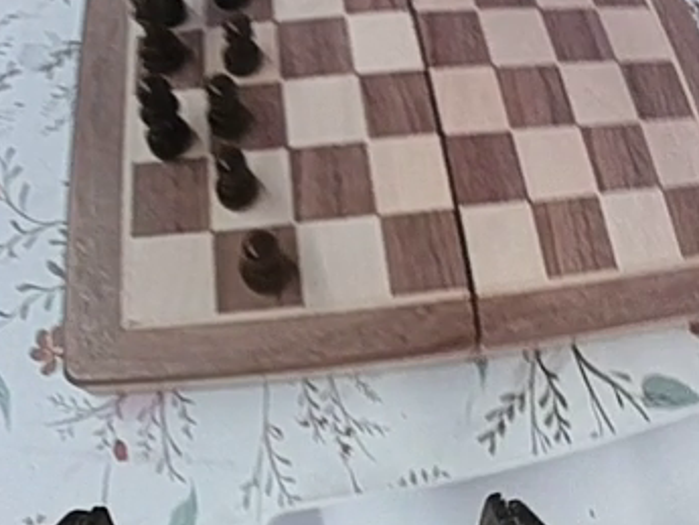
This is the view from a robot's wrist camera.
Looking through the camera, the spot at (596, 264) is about 246 millimeters away.
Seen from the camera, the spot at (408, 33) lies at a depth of 275 millimeters.
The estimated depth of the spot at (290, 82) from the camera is 264 millimeters.
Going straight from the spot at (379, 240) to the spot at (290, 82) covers 74 millimeters.
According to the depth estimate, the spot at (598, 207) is 254 millimeters from the camera.
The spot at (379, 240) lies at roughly 244 millimeters from the camera.
